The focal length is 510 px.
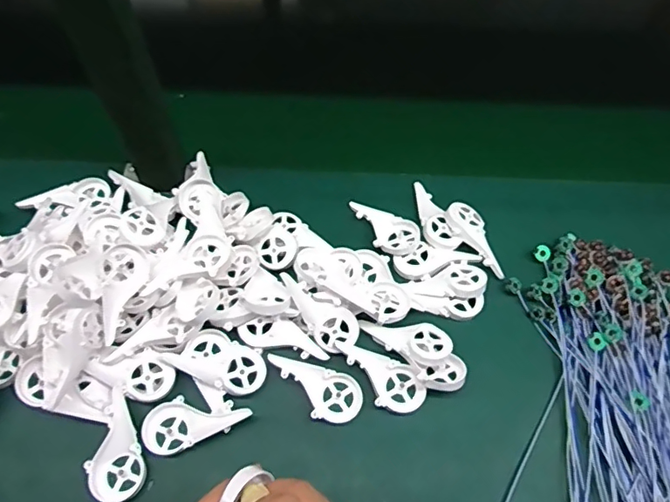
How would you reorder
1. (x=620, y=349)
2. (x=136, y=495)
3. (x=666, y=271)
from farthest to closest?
(x=666, y=271) > (x=620, y=349) > (x=136, y=495)

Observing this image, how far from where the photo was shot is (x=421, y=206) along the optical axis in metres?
0.588

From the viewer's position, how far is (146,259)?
50.7 centimetres

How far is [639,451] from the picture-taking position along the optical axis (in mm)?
455

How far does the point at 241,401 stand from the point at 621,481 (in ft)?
1.119

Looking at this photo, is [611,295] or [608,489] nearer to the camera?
[608,489]

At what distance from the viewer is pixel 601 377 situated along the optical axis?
48.8cm

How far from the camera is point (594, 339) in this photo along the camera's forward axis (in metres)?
0.502

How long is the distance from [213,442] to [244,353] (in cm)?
8.2

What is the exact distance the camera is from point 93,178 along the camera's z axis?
1.934 feet

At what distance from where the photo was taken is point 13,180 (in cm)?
57.6

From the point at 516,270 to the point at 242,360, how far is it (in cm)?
30.1

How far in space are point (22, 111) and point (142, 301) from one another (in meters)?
0.400

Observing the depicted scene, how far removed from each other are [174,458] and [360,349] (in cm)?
19.4

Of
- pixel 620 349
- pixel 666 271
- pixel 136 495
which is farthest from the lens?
pixel 666 271

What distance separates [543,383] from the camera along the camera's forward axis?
1.617 ft

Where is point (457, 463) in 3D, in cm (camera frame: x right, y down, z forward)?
(11.0, 19.2, 46.3)

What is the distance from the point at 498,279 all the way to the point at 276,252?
0.238 meters

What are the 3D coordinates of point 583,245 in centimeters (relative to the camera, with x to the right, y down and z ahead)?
(27.0, -0.6, 55.9)

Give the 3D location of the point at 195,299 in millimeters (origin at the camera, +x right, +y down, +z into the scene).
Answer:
(-137, 48, 505)

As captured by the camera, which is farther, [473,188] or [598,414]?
[473,188]

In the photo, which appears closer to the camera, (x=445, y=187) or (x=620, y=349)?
(x=620, y=349)

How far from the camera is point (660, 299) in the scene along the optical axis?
0.529 metres
